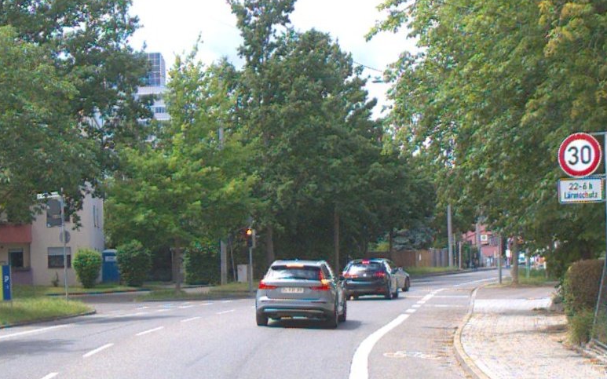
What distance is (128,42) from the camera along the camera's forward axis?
66.8 metres

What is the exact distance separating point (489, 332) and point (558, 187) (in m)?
10.4

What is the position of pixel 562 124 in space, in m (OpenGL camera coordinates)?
(4.28, 1.02, -21.62)

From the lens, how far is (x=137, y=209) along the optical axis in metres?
59.3

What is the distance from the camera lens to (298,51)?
238 feet

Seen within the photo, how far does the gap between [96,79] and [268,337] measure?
40.6 m

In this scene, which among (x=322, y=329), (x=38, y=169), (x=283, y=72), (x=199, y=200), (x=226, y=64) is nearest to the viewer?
(x=322, y=329)

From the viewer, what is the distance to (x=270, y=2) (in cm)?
7411

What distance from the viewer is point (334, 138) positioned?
69.9 meters

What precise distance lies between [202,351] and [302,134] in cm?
4915

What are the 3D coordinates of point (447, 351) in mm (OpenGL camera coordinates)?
(2598, -2801, -23077)

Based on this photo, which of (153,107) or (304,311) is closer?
(304,311)

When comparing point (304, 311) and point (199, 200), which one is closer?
point (304, 311)

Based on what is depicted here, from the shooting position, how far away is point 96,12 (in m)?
65.1

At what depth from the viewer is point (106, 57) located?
6551 cm

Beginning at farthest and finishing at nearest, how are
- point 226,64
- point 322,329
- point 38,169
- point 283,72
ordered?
point 226,64, point 283,72, point 38,169, point 322,329

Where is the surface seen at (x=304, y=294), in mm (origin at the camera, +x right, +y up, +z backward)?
(15, -2247, -28336)

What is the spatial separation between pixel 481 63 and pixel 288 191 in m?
45.3

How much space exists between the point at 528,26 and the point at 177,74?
41.1 m

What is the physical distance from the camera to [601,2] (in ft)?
61.2

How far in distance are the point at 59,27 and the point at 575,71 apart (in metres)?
49.6

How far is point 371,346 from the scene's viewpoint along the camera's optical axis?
925 inches

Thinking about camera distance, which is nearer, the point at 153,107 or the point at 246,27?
the point at 153,107
